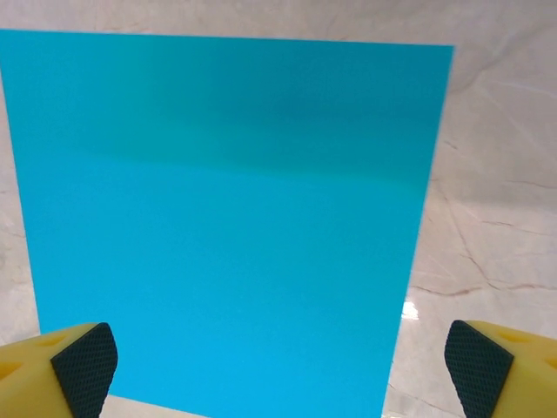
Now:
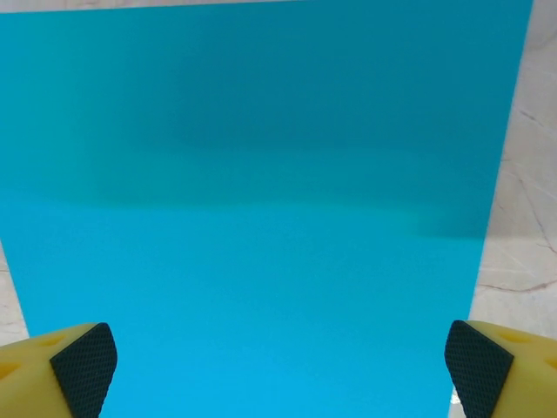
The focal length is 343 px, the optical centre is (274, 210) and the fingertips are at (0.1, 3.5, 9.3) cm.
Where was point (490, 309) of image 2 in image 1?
[420, 309]
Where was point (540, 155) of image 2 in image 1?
[461, 178]
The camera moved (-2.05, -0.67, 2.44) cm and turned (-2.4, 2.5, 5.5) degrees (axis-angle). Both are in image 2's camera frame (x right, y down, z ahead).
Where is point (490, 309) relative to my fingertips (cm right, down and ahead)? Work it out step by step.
Match in image 1: (420, 309)
Lens distortion: small
With the camera's turn undone = (420, 309) rotated by (2.4, -2.5, -5.5) degrees = (409, 279)
Parallax in x = 409 - 490 = -81 px
Pixels from centre = 409 - 274 = 135 px
Depth = (focal length * move right - pixels from centre * move ahead) / parallax = (343 * (-2.05) - 135 * 2.44) / (-81) = (-703.15 - 329.4) / (-81) = -1032.55 / (-81) = 12.7 cm
Right of the camera = (x - centre x) * depth / focal length = (490 - 274) * 12.7 / 343 = 8.0 cm
Down from the camera = (y - centre y) * depth / focal length = (309 - 210) * 12.7 / 343 = 3.7 cm
From the fingertips = (right, down, depth) - fingertips = (8.0, 3.7, 12.7) - (0.1, 3.5, 9.3) = (7.9, 0.2, 3.4) cm
Between the fingers? no
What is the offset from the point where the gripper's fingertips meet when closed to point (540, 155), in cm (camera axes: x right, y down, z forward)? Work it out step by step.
Match in image 1: (461, 178)
Lens distortion: small
With the camera's turn undone = (461, 178) rotated by (2.4, -2.5, -5.5) degrees = (439, 148)
Parallax in x = 439 - 540 = -101 px
Pixels from centre = 439 - 274 = 165 px
Depth = (focal length * move right - pixels from centre * move ahead) / parallax = (343 * (-2.05) - 165 * 2.44) / (-101) = (-703.15 - 402.6) / (-101) = -1105.75 / (-101) = 10.9 cm
Right of the camera = (x - centre x) * depth / focal length = (540 - 274) * 10.9 / 343 = 8.5 cm
Down from the camera = (y - centre y) * depth / focal length = (155 - 210) * 10.9 / 343 = -1.7 cm
From the fingertips = (right, down, depth) - fingertips = (8.5, -1.7, 10.9) - (0.1, 3.5, 9.3) = (8.4, -5.2, 1.6) cm
Between the fingers? no
